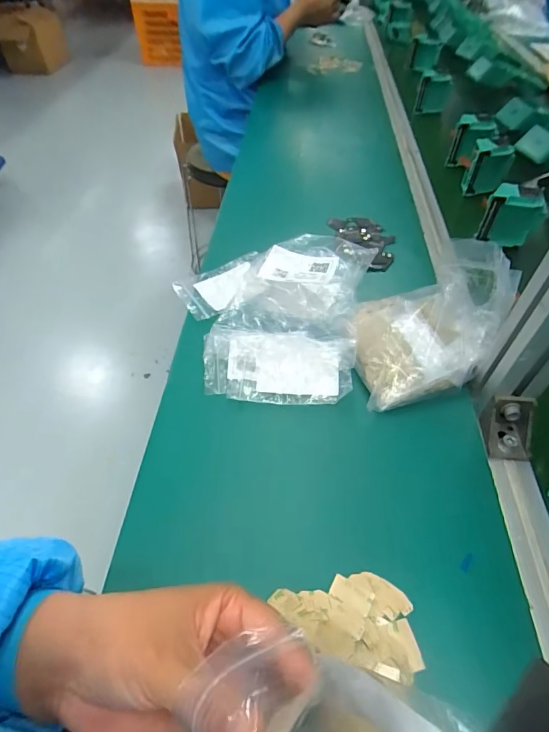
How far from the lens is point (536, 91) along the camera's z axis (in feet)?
3.45

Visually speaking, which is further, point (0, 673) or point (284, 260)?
point (284, 260)

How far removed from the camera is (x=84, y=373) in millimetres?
2227

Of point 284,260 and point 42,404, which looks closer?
point 284,260

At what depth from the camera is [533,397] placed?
367 millimetres

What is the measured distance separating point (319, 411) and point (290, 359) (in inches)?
2.27

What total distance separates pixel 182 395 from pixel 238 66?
927mm

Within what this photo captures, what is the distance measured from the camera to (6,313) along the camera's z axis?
208.7cm

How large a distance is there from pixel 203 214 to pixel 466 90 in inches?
47.87

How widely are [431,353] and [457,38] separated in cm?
127.8

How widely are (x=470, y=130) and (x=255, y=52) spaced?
547 mm

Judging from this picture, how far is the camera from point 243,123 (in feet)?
3.67

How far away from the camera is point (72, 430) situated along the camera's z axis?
7.342 ft

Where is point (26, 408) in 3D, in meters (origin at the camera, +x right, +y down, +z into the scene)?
(-1.264, 0.219, 2.164)

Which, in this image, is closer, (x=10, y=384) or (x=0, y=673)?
(x=0, y=673)

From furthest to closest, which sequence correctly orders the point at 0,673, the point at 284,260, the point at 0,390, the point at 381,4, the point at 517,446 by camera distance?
the point at 0,390 → the point at 381,4 → the point at 284,260 → the point at 517,446 → the point at 0,673

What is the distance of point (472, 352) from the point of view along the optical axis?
397 mm

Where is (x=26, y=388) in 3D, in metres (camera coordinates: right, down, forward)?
(-1.269, 0.117, 2.166)

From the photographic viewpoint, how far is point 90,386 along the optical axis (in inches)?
88.02

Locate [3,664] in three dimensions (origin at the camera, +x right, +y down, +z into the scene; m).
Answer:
(-0.139, 0.153, 0.218)

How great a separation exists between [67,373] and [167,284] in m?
0.76

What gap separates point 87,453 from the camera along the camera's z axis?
7.401ft

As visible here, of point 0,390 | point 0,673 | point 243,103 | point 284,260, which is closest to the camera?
point 0,673
